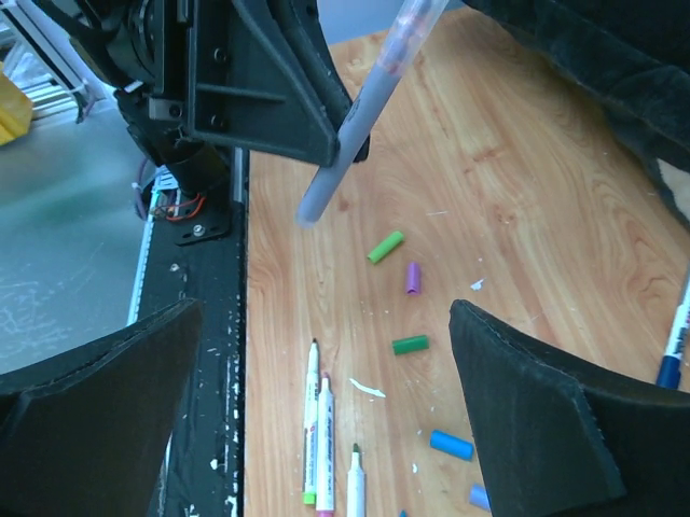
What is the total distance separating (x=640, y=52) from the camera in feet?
1.100

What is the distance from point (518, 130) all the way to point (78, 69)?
70.1 cm

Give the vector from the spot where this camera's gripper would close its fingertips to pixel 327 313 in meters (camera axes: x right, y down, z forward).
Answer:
(-0.008, 0.037, 0.256)

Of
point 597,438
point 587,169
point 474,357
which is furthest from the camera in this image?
point 587,169

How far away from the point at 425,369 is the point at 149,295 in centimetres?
30.9

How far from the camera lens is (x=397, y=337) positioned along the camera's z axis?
0.376 m

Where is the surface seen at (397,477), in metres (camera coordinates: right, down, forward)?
(0.042, 0.167, 0.314)

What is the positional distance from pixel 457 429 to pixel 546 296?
5.50 inches

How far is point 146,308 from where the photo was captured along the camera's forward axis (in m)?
0.454

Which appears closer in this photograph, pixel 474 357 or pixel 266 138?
pixel 474 357

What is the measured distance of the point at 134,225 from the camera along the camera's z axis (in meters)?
0.536

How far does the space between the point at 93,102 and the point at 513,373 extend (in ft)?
2.803

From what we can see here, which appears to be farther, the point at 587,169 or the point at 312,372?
the point at 587,169

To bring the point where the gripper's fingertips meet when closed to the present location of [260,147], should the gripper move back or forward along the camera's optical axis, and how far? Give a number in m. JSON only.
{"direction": "forward", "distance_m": 0.039}

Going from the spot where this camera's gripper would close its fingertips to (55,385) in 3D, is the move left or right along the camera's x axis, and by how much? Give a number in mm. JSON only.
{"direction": "left", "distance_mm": 46}

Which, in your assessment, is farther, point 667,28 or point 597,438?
point 667,28

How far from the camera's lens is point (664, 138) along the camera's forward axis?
334 millimetres

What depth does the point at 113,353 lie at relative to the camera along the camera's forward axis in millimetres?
95

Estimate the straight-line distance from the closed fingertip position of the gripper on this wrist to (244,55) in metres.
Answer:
0.124

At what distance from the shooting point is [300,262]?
447mm

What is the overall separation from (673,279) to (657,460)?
0.377m

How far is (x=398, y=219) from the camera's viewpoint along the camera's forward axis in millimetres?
450

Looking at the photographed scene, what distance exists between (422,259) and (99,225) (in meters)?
0.425

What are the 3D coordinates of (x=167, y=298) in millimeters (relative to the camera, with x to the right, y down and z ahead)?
(-190, 47, 455)

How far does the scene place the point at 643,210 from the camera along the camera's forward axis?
0.390m

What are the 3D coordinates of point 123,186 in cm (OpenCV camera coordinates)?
(-30.8, -9.7, 58.8)

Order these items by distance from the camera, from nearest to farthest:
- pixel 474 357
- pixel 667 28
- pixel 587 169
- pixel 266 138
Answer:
pixel 474 357 → pixel 266 138 → pixel 667 28 → pixel 587 169
